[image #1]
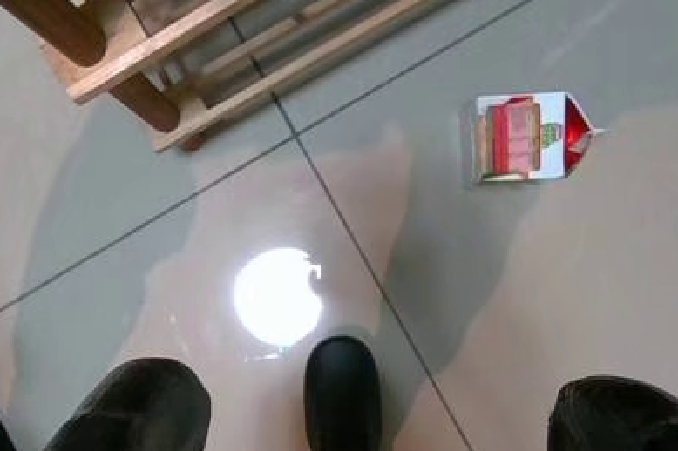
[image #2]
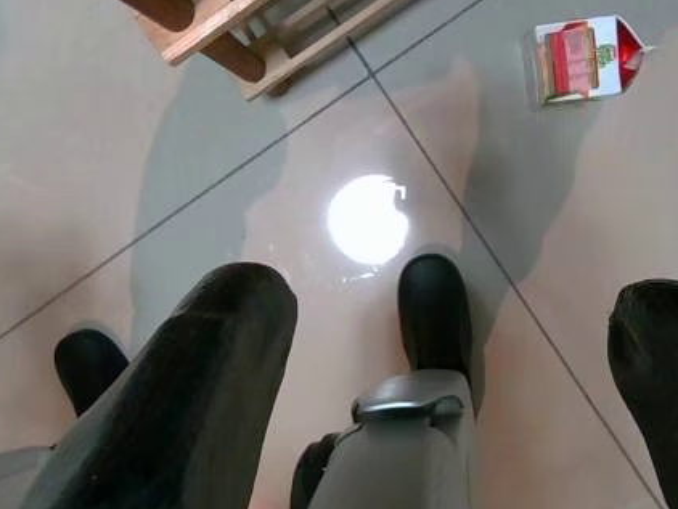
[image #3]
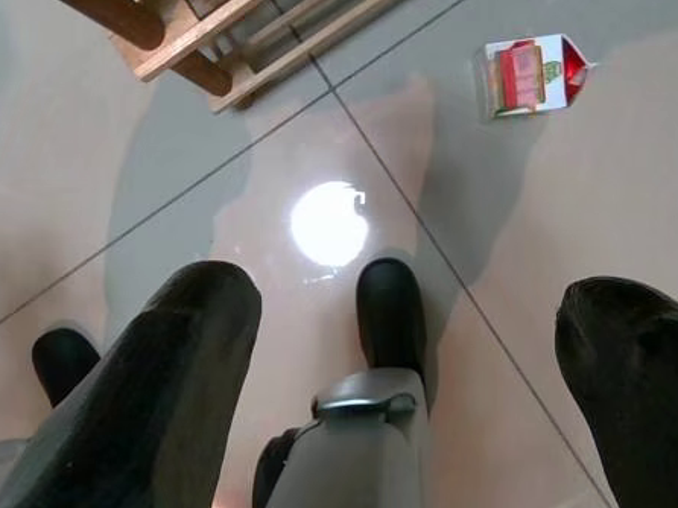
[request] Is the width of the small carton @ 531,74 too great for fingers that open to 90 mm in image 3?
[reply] No
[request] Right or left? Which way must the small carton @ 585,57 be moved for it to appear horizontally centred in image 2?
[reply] Left
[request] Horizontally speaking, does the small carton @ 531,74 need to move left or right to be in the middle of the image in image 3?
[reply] Left
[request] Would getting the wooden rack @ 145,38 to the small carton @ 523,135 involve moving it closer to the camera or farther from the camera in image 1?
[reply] Farther
